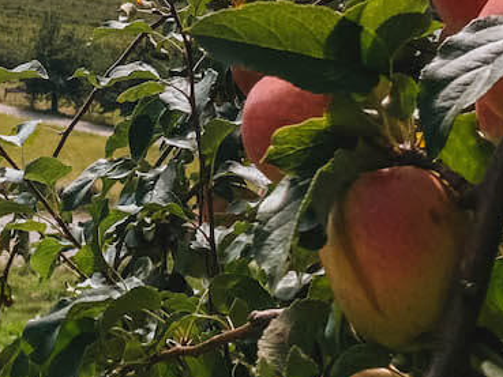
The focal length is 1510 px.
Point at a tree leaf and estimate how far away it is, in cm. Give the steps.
Pixel: (289, 45)
Edge pixels: (195, 23), (375, 72)
Size in the image = sqrt((375 - 195)^2 + (72 - 23)^2) = 187 px
Actual size ≈ 8.7 cm
Depth = focal length * actual size / size in the image = 1510 * 8.7 / 187 = 70.3 cm
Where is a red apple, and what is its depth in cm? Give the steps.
Pixel: (274, 117)
Edge pixels: (247, 155), (297, 87)
Size in the image = sqrt((297 - 247)^2 + (155 - 87)^2) = 84 px
Actual size ≈ 4.2 cm
Depth = focal length * actual size / size in the image = 1510 * 4.2 / 84 = 75.5 cm
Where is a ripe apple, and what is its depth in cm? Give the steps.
Pixel: (394, 252)
Edge pixels: (383, 346), (404, 166)
Size in the image = sqrt((404 - 383)^2 + (346 - 166)^2) = 181 px
Actual size ≈ 8.5 cm
Depth = focal length * actual size / size in the image = 1510 * 8.5 / 181 = 70.9 cm
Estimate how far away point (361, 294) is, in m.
0.708
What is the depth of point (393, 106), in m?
0.719
